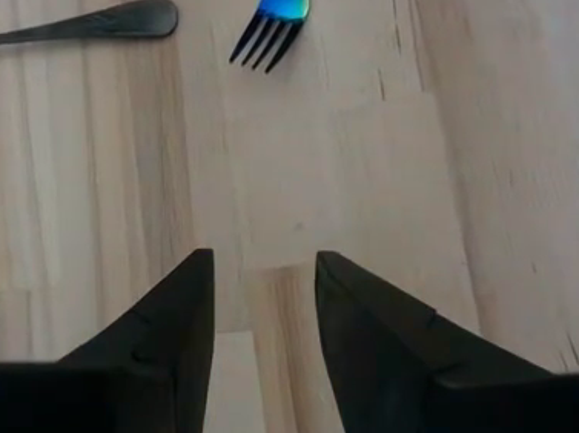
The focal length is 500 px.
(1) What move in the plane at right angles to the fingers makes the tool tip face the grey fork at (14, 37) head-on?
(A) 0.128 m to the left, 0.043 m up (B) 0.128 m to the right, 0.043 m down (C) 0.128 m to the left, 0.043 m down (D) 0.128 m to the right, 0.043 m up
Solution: (A)
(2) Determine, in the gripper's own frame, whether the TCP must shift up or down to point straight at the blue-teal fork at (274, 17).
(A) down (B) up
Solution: (B)
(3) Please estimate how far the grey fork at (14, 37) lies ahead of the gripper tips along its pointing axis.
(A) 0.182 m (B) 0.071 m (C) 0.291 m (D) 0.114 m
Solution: (A)
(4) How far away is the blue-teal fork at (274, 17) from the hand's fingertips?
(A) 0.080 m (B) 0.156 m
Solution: (B)
